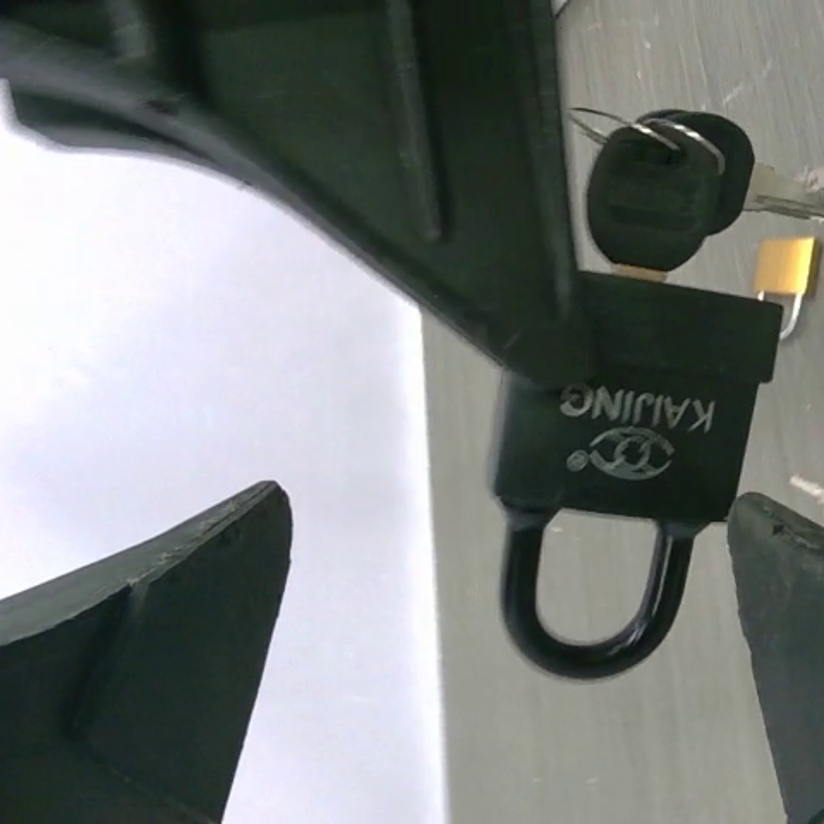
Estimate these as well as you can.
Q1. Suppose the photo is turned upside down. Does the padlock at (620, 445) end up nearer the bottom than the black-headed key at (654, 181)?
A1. No.

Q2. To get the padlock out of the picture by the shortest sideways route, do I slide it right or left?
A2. Right.

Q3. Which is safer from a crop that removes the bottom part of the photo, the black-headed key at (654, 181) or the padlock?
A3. The black-headed key.

